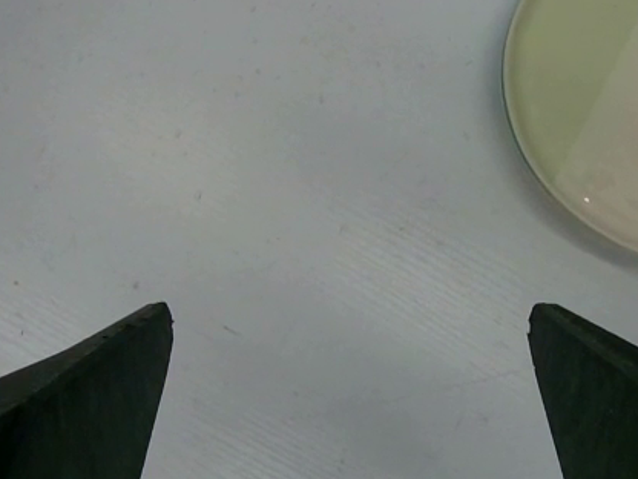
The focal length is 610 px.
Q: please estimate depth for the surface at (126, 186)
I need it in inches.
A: roughly 14.6 in
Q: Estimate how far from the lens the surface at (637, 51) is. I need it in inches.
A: roughly 13.6 in
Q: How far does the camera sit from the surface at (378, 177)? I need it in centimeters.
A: roughly 35.7 cm
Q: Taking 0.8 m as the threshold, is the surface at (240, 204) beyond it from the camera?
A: no
